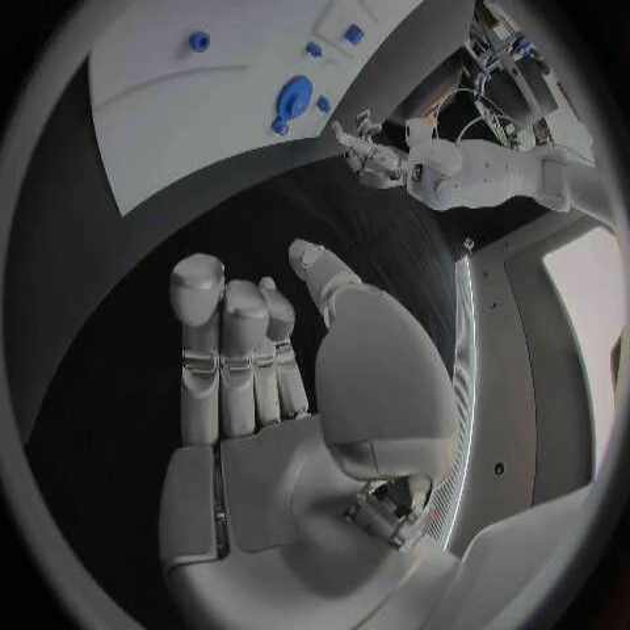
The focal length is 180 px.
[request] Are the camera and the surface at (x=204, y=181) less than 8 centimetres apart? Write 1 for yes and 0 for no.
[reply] 0
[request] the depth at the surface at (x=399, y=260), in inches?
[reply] It's about 46.1 inches away.
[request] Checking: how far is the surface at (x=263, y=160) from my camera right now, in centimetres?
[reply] 27.3 centimetres.
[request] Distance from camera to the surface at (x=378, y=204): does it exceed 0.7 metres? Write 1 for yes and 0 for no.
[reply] 1
